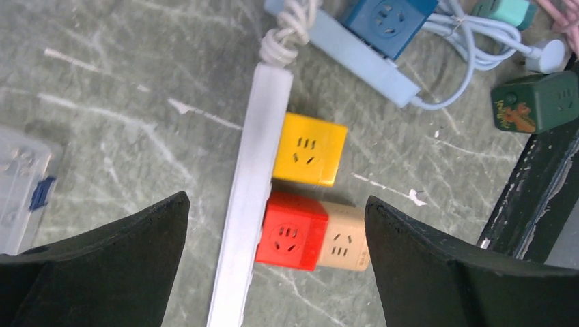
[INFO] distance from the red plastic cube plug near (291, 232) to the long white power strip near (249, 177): 71 millimeters.
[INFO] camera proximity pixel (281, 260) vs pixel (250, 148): Pixel (250, 148).
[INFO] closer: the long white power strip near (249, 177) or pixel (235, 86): The long white power strip near (249, 177).
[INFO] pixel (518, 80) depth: 344 millimeters.
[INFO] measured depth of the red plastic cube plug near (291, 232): 273 millimeters.
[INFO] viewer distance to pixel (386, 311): 115 millimeters.
